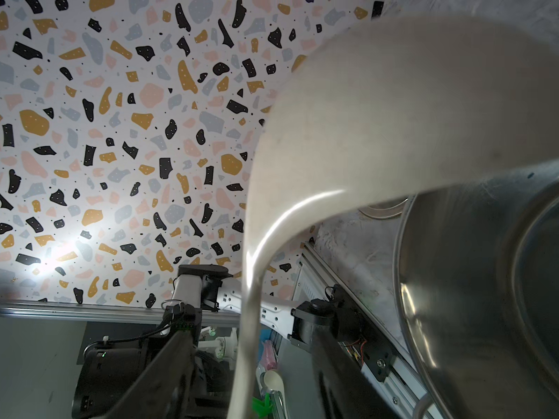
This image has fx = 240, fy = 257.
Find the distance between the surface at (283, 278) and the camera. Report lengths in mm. About 830 millimeters.
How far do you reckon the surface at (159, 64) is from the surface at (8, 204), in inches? Close to 20.9 inches.
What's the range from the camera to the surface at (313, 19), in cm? I'd estimate 63.2 centimeters.
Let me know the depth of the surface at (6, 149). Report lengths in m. That's 0.515 meters.
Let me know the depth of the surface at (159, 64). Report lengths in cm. Close to 56.3 centimeters.
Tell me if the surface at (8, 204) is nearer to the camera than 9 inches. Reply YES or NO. NO
